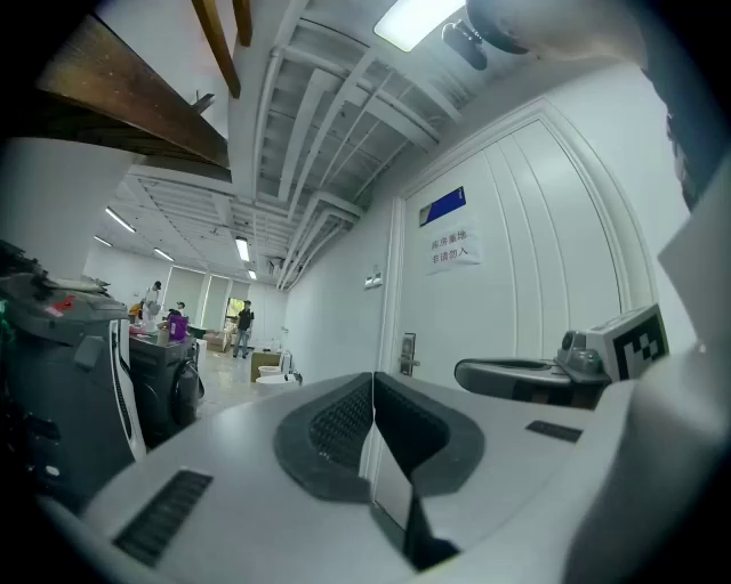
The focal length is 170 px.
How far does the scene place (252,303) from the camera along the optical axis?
3745 mm

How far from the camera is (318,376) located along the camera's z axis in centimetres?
175.5

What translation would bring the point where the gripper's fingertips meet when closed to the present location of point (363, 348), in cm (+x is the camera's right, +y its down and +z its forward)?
(-4.4, 34.2, 102.5)

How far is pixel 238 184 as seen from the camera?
127.9 centimetres

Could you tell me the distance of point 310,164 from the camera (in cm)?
108.2

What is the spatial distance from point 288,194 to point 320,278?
124.1 centimetres

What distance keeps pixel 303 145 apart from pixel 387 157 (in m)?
0.687

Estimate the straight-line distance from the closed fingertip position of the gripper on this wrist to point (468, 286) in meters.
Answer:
0.631

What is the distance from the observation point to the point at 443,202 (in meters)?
0.788

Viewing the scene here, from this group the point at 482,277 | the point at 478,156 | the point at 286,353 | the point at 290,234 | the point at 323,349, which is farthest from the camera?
the point at 286,353

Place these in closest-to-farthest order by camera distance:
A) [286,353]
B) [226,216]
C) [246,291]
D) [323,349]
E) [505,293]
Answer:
1. [505,293]
2. [323,349]
3. [226,216]
4. [286,353]
5. [246,291]

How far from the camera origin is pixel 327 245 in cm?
249.7

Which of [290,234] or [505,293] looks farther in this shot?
[290,234]

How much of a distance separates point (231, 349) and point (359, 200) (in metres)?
4.883

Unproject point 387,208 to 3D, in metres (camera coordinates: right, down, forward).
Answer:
(0.143, -0.630, 1.242)

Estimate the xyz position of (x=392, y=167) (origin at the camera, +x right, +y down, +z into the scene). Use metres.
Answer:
(0.205, -1.091, 1.328)

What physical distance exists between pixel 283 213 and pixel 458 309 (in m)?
1.971

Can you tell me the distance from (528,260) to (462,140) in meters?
0.760

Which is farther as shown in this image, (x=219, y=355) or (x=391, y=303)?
(x=219, y=355)

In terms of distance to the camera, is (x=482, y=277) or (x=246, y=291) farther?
(x=246, y=291)

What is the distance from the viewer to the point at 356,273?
1.455m

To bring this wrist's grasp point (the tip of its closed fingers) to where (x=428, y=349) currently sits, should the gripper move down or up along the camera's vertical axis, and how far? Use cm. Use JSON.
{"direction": "down", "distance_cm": 20.6}

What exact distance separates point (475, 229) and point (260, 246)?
3.576 m

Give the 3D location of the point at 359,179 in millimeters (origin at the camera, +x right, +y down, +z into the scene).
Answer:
(-97, -1095, 1532)

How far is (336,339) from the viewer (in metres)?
1.538

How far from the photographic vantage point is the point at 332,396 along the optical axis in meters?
0.073

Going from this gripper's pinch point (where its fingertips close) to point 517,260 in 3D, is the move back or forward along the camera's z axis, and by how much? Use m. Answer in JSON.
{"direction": "forward", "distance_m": 0.355}
